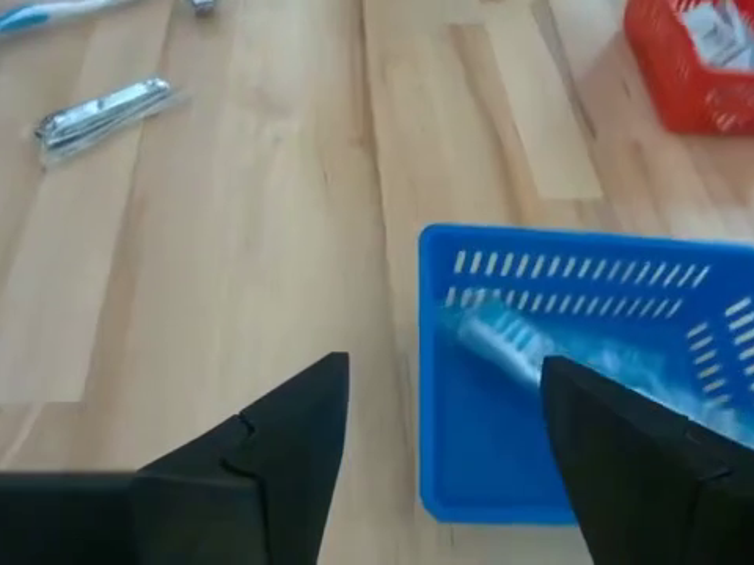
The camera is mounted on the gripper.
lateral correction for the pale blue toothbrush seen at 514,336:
Right.
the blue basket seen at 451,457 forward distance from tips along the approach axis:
8.2 centimeters.
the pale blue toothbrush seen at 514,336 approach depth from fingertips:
9.7 centimeters.
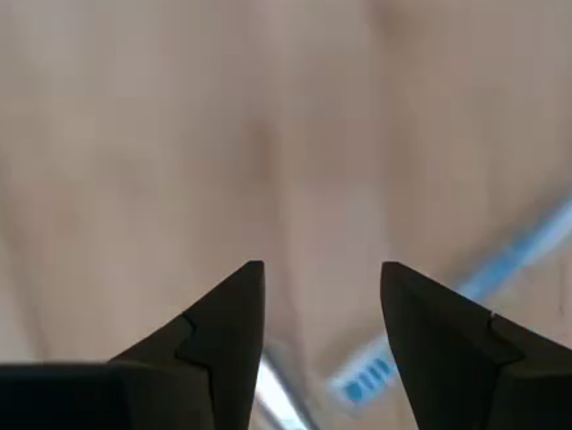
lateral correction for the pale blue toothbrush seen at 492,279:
Right.
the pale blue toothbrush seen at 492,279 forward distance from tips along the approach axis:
8.0 centimeters.
